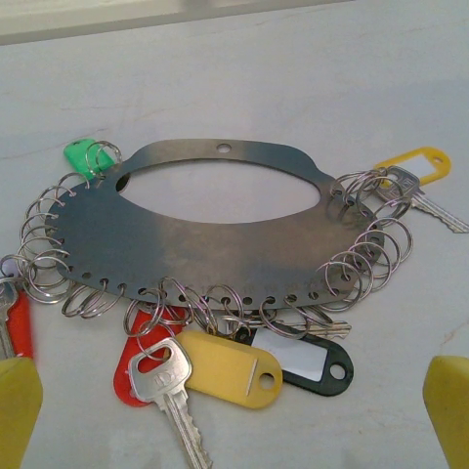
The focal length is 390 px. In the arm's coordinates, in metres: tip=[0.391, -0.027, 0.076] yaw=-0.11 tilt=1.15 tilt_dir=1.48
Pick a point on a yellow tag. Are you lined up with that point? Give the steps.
Yellow tag: at (230, 368)
Going straight down, the gripper lands at: (241, 436)
Gap right in the image ≈ -0.004 m
Gap up in the image ≈ 0.023 m
Image right, in the arm's axes = (cos(yaw), sin(yaw)) = (cos(-0.11), sin(-0.11)) = (0.994, -0.110)
Image up, in the arm's axes = (-sin(yaw), cos(yaw)) = (0.110, 0.994)
Move = gap right * image right + gap up * image up = -0.004 * (0.994, -0.110) + 0.023 * (0.110, 0.994) = (-0.001, 0.023) m
Target = tip + move = (0.391, -0.027) + (-0.001, 0.023) = (0.390, -0.004) m
Length of the move = sqrt((-0.001)^2 + 0.023^2) = 0.023 m
Lined up (within 0.02 m)? 0.023 >= 0.02, so no
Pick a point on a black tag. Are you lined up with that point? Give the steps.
Black tag: at (313, 360)
Going straight down, the gripper lands at: (241, 436)
Gap right in the image ≈ 0.030 m
Gap up in the image ≈ 0.027 m
Image right, in the arm's axes = (cos(yaw), sin(yaw)) = (cos(-0.11), sin(-0.11)) = (0.994, -0.110)
Image up, in the arm's axes = (-sin(yaw), cos(yaw)) = (0.110, 0.994)
Move = gap right * image right + gap up * image up = 0.030 * (0.994, -0.110) + 0.027 * (0.110, 0.994) = (0.033, 0.024) m
Target = tip + move = (0.391, -0.027) + (0.033, 0.024) = (0.424, -0.003) m
Length of the move = sqrt(0.033^2 + 0.024^2) = 0.041 m
Lined up (within 0.02 m)? 0.041 >= 0.02, so no
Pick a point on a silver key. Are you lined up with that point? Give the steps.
Silver key: at (161, 381)
Going straight down, the gripper lands at: (241, 436)
Gap right in the image ≈ -0.030 m
Gap up in the image ≈ 0.020 m
Image right, in the arm's axes = (cos(yaw), sin(yaw)) = (cos(-0.11), sin(-0.11)) = (0.994, -0.110)
Image up, in the arm's axes = (-sin(yaw), cos(yaw)) = (0.110, 0.994)
Move = gap right * image right + gap up * image up = -0.030 * (0.994, -0.110) + 0.020 * (0.110, 0.994) = (-0.028, 0.023) m
Target = tip + move = (0.391, -0.027) + (-0.028, 0.023) = (0.363, -0.004) m
Length of the move = sqrt((-0.028)^2 + 0.023^2) = 0.036 m
Lined up (within 0.02 m)? 0.036 >= 0.02, so no
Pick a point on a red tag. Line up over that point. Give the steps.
Red tag: at (15, 330)
Going straight down, the gripper lands at: (241, 436)
Gap right in the image ≈ -0.099 m
Gap up in the image ≈ 0.043 m
Image right, in the arm's axes = (cos(yaw), sin(yaw)) = (cos(-0.11), sin(-0.11)) = (0.994, -0.110)
Image up, in the arm's axes = (-sin(yaw), cos(yaw)) = (0.110, 0.994)
Move = gap right * image right + gap up * image up = -0.099 * (0.994, -0.110) + 0.043 * (0.110, 0.994) = (-0.094, 0.054) m
Target = tip + move = (0.391, -0.027) + (-0.094, 0.054) = (0.297, 0.027) m
Length of the move = sqrt((-0.094)^2 + 0.054^2) = 0.108 m
Lined up already (within 0.02 m)? 0.108 >= 0.02, so no
